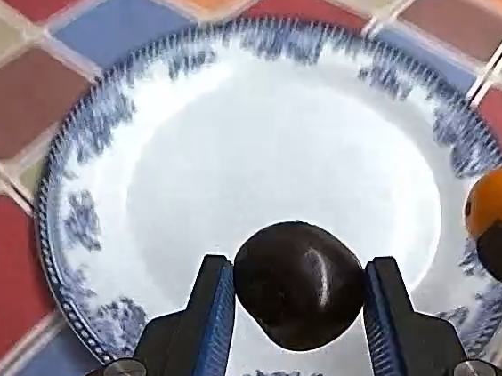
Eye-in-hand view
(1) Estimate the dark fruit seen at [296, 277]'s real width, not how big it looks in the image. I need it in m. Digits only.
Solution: 0.024
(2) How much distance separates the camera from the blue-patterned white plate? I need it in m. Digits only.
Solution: 0.261
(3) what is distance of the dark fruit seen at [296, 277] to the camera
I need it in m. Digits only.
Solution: 0.106
